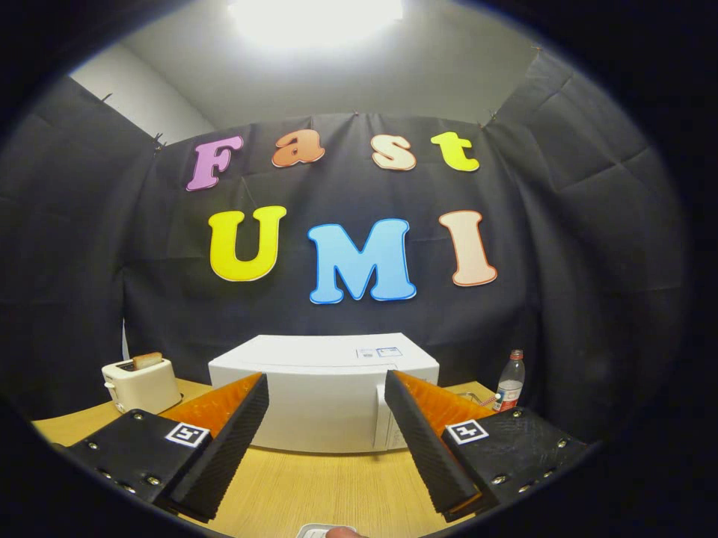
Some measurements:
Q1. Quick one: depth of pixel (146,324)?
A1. 68.0cm

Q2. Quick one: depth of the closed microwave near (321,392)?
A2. 33.1cm

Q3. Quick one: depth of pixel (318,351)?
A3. 44.8cm

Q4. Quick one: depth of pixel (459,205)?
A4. 81.1cm

